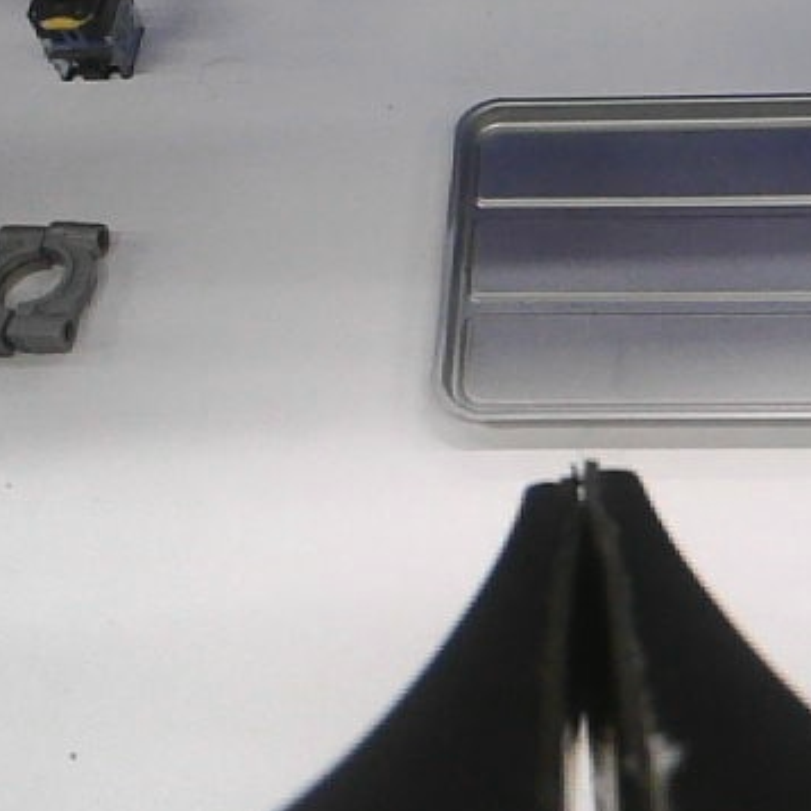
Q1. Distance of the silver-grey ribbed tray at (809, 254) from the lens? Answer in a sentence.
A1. The silver-grey ribbed tray has a depth from the camera of 16.1in.

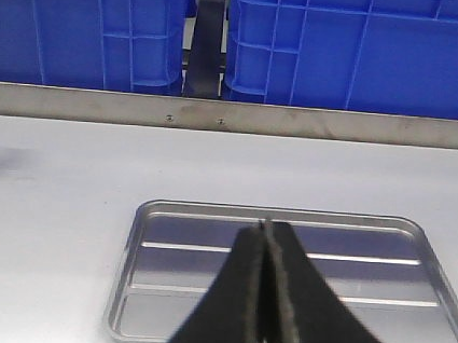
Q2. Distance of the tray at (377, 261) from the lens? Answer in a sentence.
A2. The tray at (377, 261) has a depth from the camera of 16.3in.

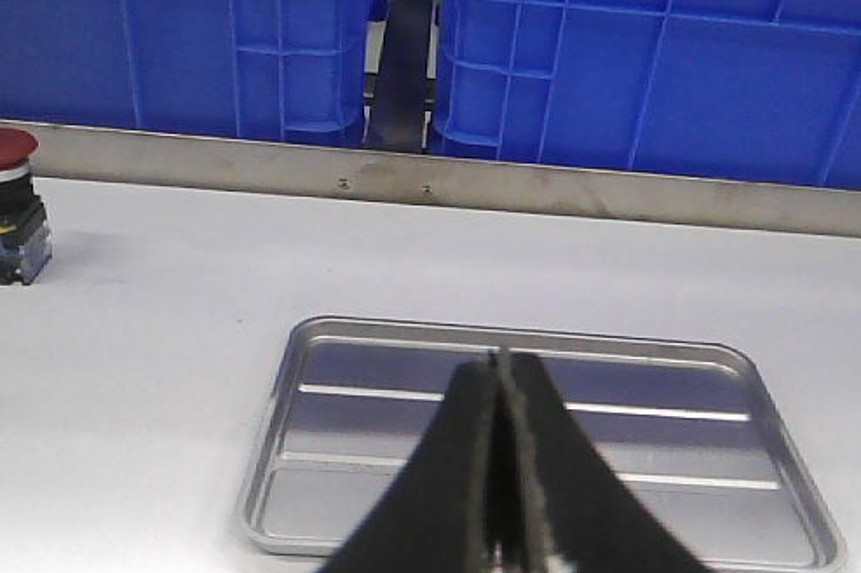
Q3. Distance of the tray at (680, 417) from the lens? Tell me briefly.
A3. The tray has a depth from the camera of 16.3in.

